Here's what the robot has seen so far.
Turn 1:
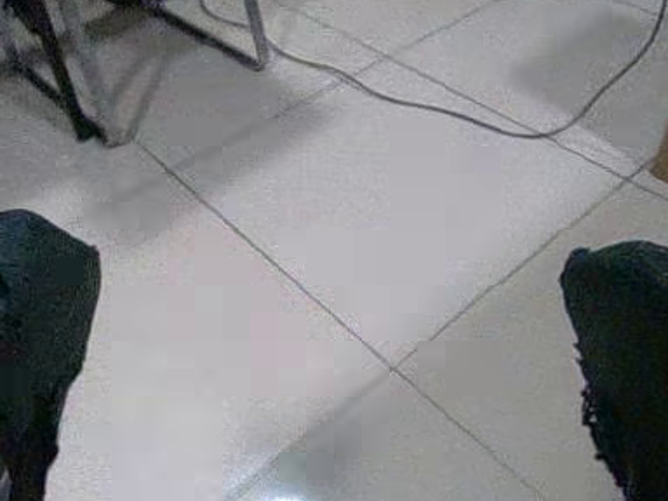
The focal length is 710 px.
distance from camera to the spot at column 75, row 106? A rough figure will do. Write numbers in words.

one hundred twenty-five centimetres

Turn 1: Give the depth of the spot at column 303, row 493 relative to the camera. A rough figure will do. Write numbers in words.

eighty-four centimetres

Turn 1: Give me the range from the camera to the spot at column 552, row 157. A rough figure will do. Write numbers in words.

one hundred twenty-three centimetres

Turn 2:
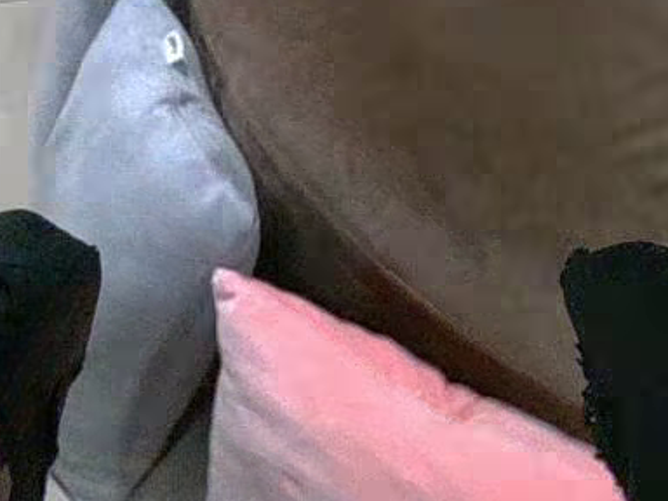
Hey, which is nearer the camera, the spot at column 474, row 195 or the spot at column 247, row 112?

the spot at column 474, row 195

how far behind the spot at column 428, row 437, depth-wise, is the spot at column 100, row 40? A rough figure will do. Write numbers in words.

seventeen centimetres

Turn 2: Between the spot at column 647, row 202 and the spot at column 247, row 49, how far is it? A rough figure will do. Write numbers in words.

twenty-seven centimetres

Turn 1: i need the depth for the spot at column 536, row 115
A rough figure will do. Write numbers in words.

one hundred thirty-one centimetres

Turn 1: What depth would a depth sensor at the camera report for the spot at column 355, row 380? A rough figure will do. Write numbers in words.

ninety-four centimetres

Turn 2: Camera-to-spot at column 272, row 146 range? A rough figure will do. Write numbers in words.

forty-five centimetres

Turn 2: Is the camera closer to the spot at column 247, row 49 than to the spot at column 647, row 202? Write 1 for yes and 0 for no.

0

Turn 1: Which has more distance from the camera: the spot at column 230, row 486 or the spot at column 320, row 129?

the spot at column 320, row 129

